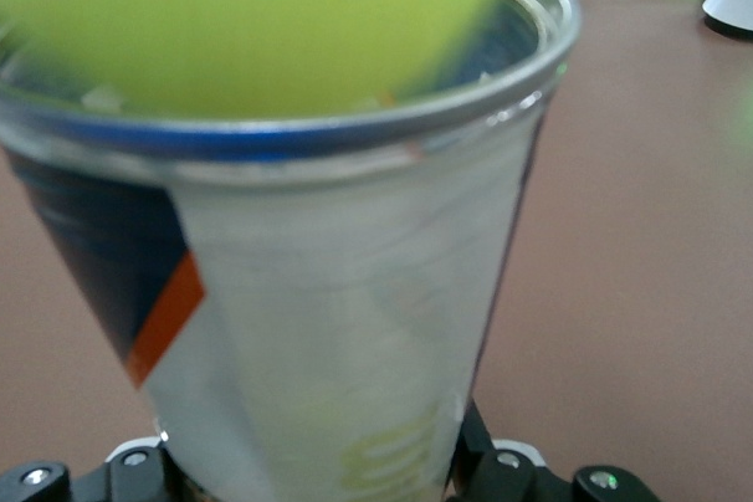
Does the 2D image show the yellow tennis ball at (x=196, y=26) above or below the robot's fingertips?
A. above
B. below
A
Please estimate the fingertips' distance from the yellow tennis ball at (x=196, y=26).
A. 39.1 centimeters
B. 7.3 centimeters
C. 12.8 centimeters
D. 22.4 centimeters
C
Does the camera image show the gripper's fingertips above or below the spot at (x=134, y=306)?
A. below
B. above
A
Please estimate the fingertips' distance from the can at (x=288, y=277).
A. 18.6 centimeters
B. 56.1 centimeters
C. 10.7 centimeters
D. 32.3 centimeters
C
